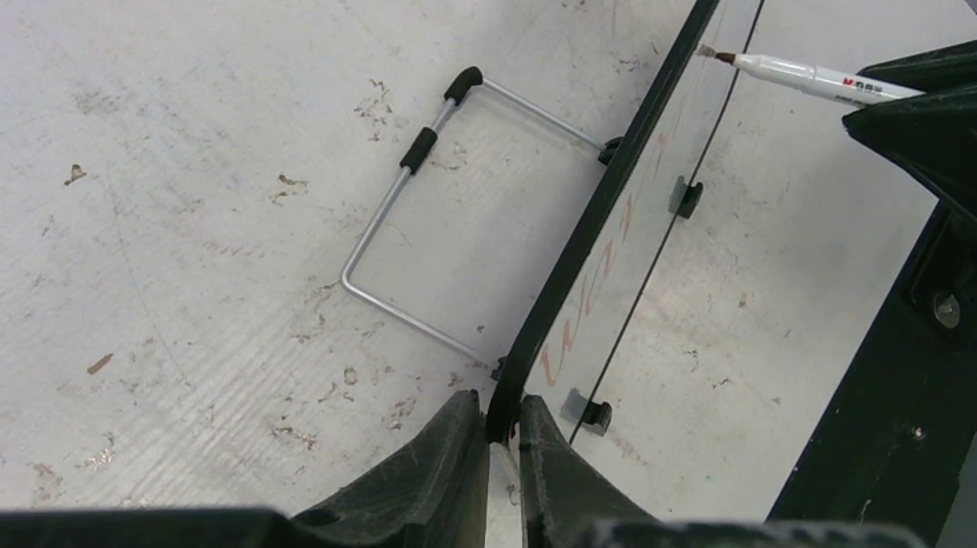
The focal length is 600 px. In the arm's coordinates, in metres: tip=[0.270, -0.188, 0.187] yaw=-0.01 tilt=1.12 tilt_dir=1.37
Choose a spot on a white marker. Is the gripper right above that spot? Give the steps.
White marker: pixel (839, 86)
Going straight down, the gripper lands at: (392, 432)
Gap right in the picture ≈ 0.129 m
Gap up in the picture ≈ 0.120 m
Picture right, in the arm's axes = (cos(yaw), sin(yaw)) = (cos(-0.01), sin(-0.01)) = (1.000, -0.010)
Picture up, in the arm's axes = (-sin(yaw), cos(yaw)) = (0.010, 1.000)
Move = gap right * picture right + gap up * picture up = 0.129 * (1.000, -0.010) + 0.120 * (0.010, 1.000) = (0.130, 0.119) m
Target = tip + move = (0.270, -0.188) + (0.130, 0.119) = (0.400, -0.069) m
Distance to move = sqrt(0.130^2 + 0.119^2) = 0.176 m
Lined up (within 0.02 m)? 0.176 >= 0.02, so no
